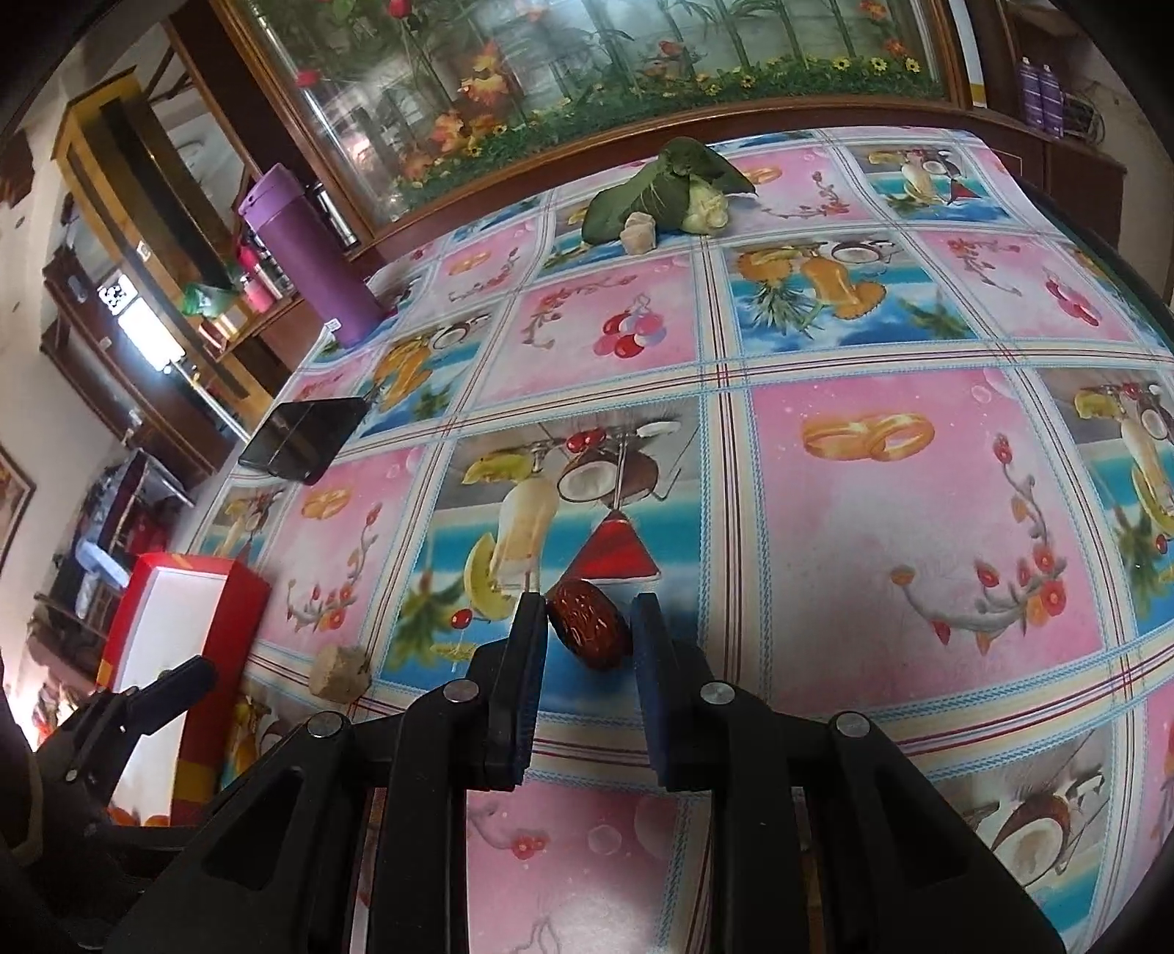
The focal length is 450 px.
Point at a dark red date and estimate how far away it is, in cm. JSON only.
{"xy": [590, 622], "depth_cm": 11.8}
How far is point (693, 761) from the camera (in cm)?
6.5
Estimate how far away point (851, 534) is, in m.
0.125
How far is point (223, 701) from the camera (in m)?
0.169
